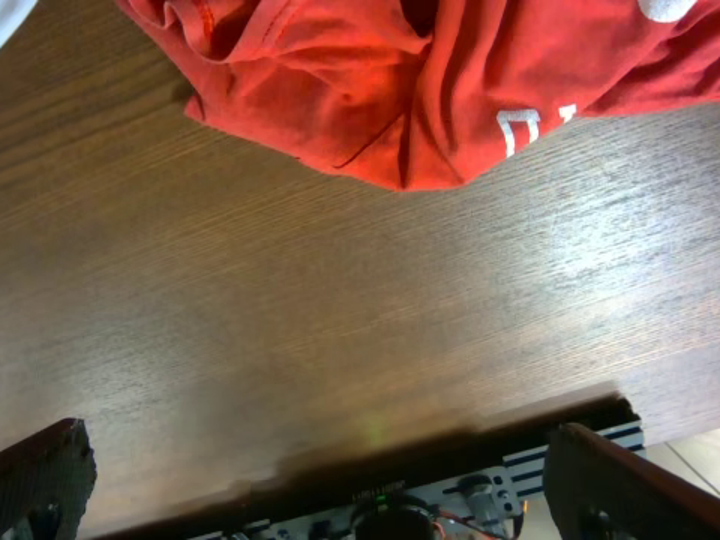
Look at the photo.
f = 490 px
How far would I have to move to get from pixel (161,162) to pixel (686,86) in a straight line in centimetres?
About 27.8 centimetres.
So how far is pixel (20,459) from pixel (89,333) in centimetres?
About 29.0 centimetres.
I want to know how far pixel (78,228) is from the camera. In centimetres, please.
About 28.6 centimetres.
Can you tell me which is farther away, pixel (20,459) or pixel (443,407)?
Pixel (443,407).
How far is pixel (443,407) away from pixel (105,65) in centimetres?
About 31.8 centimetres.
Estimate depth: pixel (89,333). In centimetres, please.
About 32.4 centimetres.
How far does pixel (686,86) lie from the point of view of this shot in centimetres?
About 25.5 centimetres.
What depth would a depth sensor at the camera report for pixel (105,65) in centimetres?
About 24.3 centimetres.
